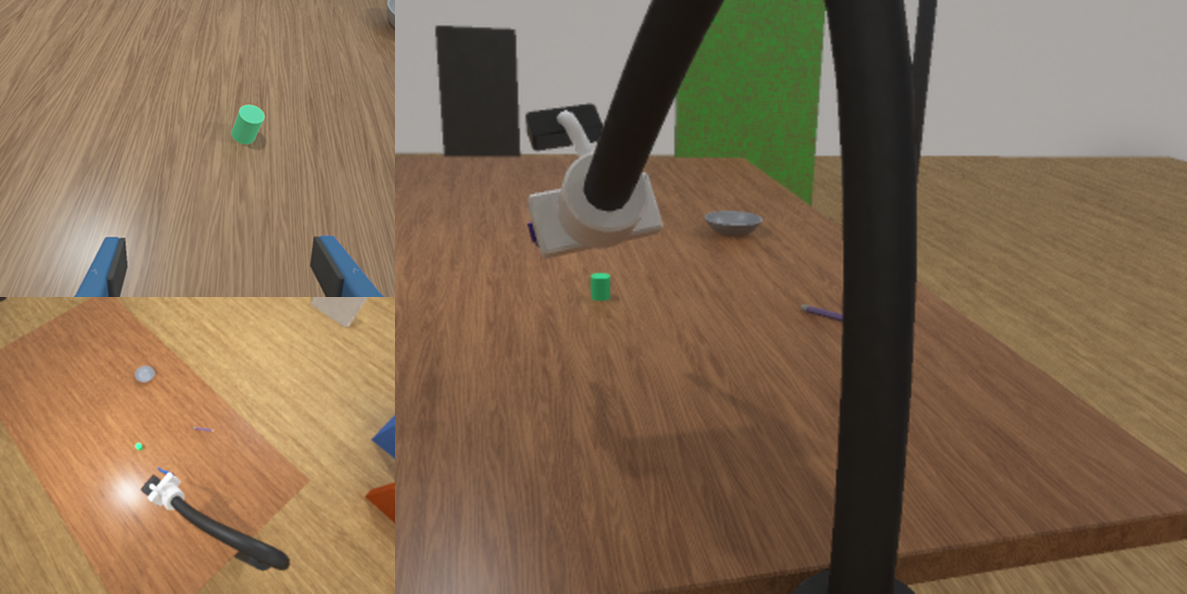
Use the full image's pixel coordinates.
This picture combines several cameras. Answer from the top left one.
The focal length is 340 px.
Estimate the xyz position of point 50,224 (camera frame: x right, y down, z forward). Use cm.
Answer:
(-11.1, 5.7, 25.3)

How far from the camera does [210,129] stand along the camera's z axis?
0.34 metres

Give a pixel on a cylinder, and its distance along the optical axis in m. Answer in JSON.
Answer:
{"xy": [247, 123], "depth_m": 0.317}

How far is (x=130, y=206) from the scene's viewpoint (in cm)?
27.4

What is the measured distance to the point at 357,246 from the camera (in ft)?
0.94

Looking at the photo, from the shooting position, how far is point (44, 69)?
357 millimetres

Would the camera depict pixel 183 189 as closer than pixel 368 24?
Yes

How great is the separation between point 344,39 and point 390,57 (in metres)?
0.07

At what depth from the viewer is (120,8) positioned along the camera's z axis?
457 millimetres

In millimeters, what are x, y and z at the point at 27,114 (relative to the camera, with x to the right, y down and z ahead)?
(-160, -32, 316)

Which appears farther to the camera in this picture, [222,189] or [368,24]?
[368,24]

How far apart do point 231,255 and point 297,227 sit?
0.07 m

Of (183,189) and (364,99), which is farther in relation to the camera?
(364,99)

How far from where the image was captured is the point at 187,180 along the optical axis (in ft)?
0.98

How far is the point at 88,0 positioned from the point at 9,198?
30.7 cm

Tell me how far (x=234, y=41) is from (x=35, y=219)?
12.75 inches

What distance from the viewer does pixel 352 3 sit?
1.895ft

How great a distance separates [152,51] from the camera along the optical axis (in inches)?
16.06
